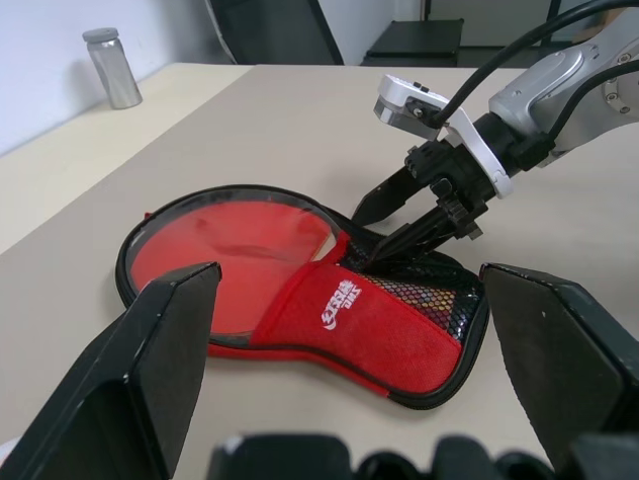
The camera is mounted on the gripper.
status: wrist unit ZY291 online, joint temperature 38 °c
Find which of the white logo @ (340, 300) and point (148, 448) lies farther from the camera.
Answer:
The white logo @ (340, 300)
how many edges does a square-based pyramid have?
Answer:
eight edges
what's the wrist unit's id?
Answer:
ZY291
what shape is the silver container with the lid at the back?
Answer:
it's a cylinder.
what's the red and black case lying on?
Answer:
it's lying on a pale table top.
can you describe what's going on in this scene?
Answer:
a robot arm with a black two-fingered gripper is reaching down to a red and black case on a pale table. a silver container stands further back by the wall, and there's dark furniture in the background. the black jaws of the camera's own gripper show at the edges.
